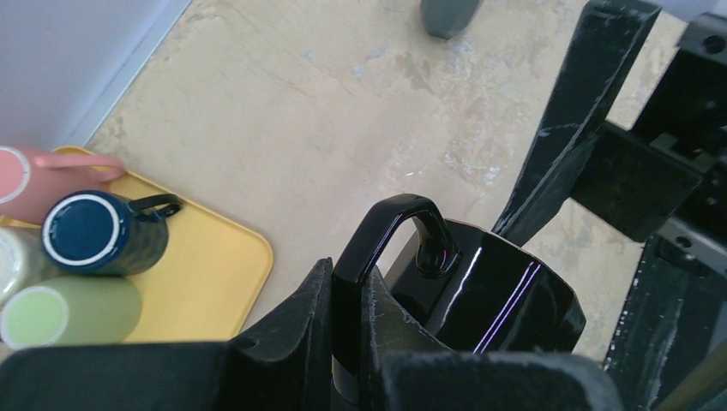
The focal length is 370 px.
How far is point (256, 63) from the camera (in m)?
0.49
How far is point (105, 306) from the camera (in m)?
0.37
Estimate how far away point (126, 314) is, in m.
0.40
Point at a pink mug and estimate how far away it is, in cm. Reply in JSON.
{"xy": [44, 175], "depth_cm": 35.5}
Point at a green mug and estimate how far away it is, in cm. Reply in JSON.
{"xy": [74, 310], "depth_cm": 33.3}
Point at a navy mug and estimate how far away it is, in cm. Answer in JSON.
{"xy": [105, 231], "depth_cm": 35.8}
